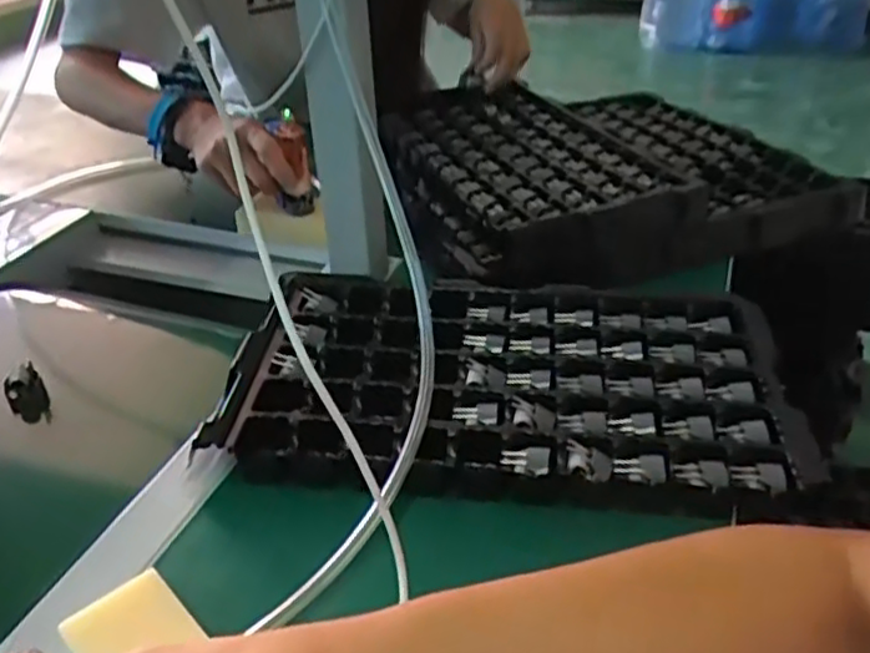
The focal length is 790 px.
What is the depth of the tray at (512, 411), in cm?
54.2
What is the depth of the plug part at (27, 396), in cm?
58.2
